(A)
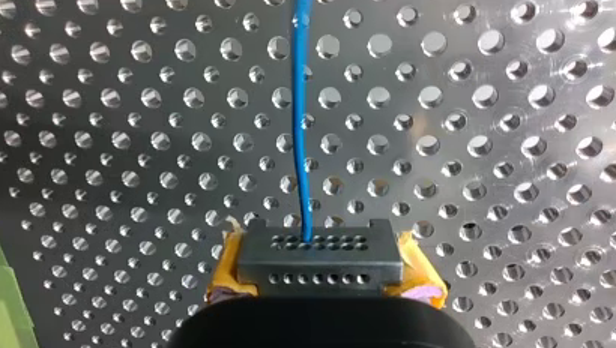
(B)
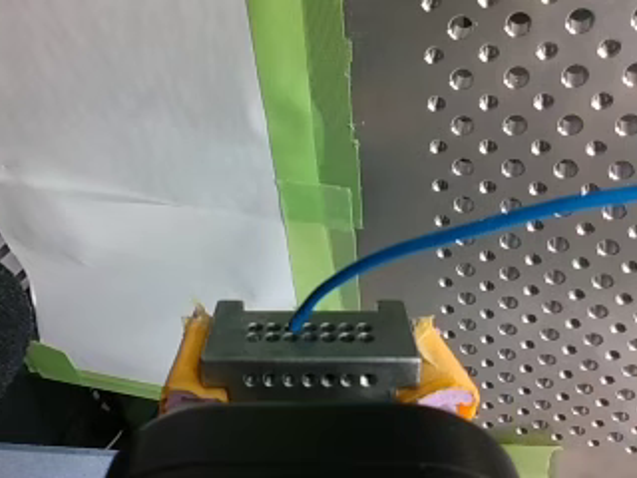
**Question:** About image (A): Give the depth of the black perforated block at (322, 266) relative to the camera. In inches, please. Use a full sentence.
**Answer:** The range from the camera to the black perforated block at (322, 266) is 4.3 in.

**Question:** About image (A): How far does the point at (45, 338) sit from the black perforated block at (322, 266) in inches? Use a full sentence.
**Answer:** The direct distance between the black perforated block at (322, 266) and the point at (45, 338) works out to 10.3 in.

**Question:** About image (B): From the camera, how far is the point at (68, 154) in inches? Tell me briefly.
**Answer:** The point at (68, 154) is at a depth of 14.2 in.

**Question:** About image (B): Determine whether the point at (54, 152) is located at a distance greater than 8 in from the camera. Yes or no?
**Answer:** Yes

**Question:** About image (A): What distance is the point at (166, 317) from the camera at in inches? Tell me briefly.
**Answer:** The point at (166, 317) sits 10.2 in from the camera.

